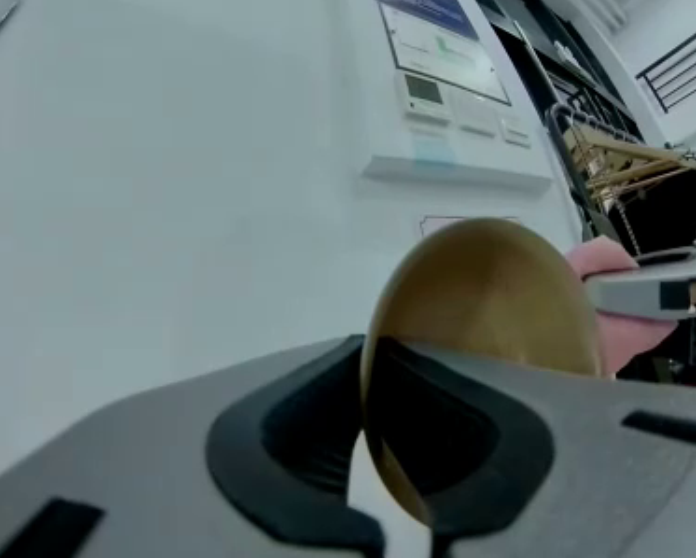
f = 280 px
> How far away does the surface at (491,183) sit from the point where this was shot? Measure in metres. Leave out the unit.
0.452
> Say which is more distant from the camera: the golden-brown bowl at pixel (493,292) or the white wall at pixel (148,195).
white wall
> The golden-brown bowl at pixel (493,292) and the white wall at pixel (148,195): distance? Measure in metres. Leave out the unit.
0.331
